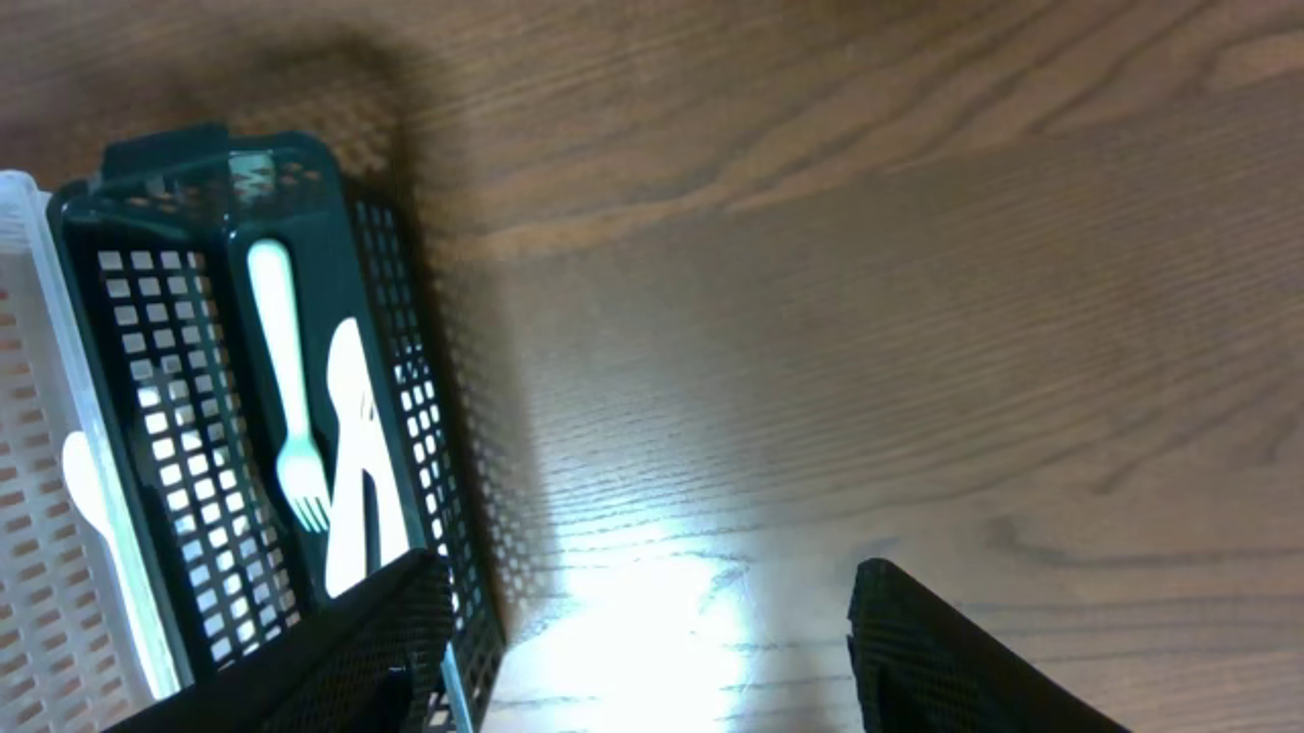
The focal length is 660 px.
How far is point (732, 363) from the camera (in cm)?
33.6
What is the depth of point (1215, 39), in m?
0.294
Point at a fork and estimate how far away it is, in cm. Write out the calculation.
Position in the image: (300, 471)
Edges: (262, 241), (310, 530)
Apparent size = √((310 − 262)² + (530 − 241)²) = 293 px
Actual size ≈ 15.5 cm
Distance from the camera = focal length × actual size / apparent size = 660 × 15.5 / 293 = 34.9 cm
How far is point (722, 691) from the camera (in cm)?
36.2
